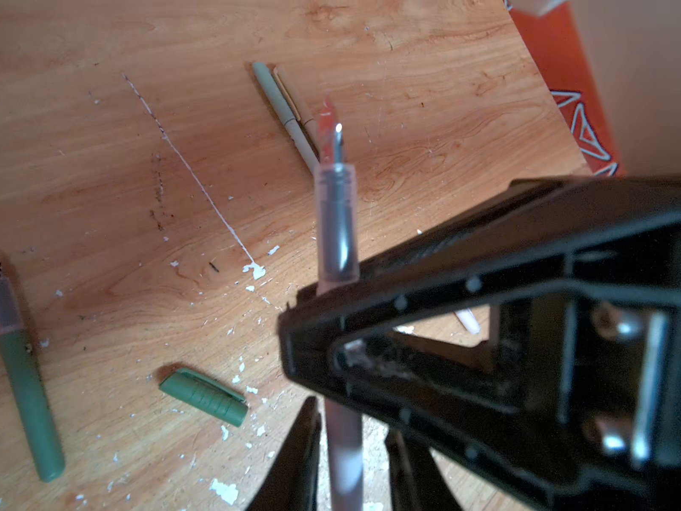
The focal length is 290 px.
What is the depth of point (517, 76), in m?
0.451
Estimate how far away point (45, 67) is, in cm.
20.3
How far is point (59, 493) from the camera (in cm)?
16.2
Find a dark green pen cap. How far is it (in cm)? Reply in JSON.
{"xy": [203, 397], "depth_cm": 18.9}
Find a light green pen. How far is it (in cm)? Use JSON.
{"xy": [276, 90], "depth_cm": 26.1}
